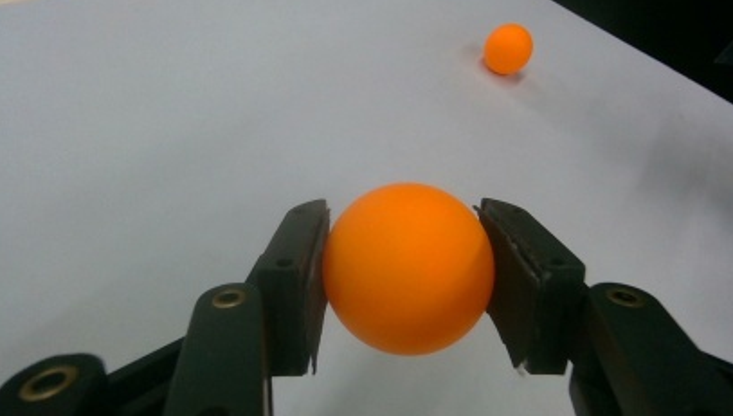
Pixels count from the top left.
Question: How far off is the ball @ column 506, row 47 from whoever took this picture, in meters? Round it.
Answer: Approx. 0.32 meters.

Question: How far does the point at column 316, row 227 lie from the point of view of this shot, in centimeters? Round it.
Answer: Approx. 9 centimeters.

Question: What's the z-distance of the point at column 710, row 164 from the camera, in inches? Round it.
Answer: Approx. 14 inches.

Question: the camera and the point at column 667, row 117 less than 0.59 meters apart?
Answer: Yep.

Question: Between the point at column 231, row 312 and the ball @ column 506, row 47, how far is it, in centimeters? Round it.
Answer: Approx. 32 centimeters.

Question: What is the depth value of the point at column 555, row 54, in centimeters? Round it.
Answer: Approx. 39 centimeters.

